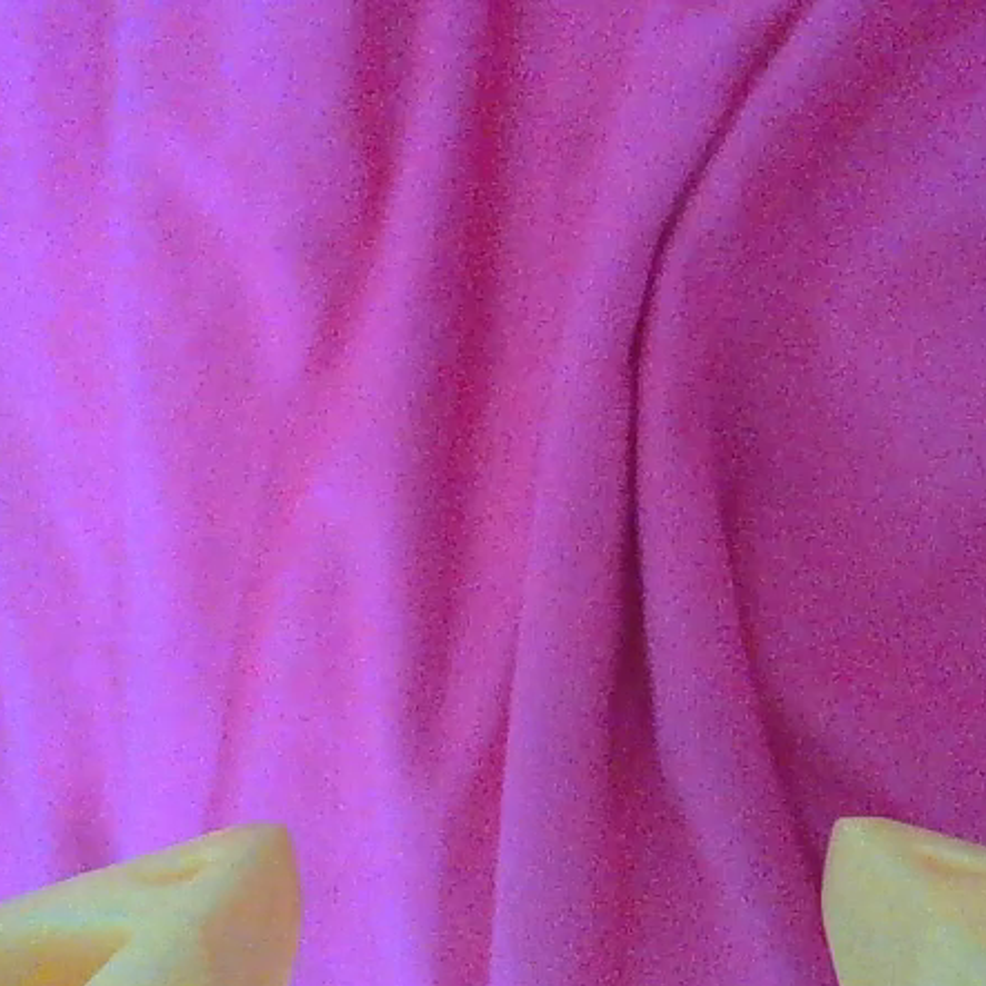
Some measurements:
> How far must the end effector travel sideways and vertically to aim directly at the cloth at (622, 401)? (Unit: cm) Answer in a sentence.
To point right at the cloth at (622, 401), I need to shift 0.9 centimetres to the right and 3.5 centimetres up.
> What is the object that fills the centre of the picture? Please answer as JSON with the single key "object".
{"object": "cloth"}
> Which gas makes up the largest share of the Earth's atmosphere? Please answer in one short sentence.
Nitrogen makes up the largest share of the Earth's atmosphere.
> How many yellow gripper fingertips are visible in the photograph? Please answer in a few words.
Two fingertips
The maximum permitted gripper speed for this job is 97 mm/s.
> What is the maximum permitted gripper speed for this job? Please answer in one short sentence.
The maximum permitted gripper speed is 97 mm/s.
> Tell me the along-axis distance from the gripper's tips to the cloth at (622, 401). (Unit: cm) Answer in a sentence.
The approach-axis offset between the TCP and the cloth at (622, 401) is 5.1 centimetres.
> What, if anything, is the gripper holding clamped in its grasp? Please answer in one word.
Nothing
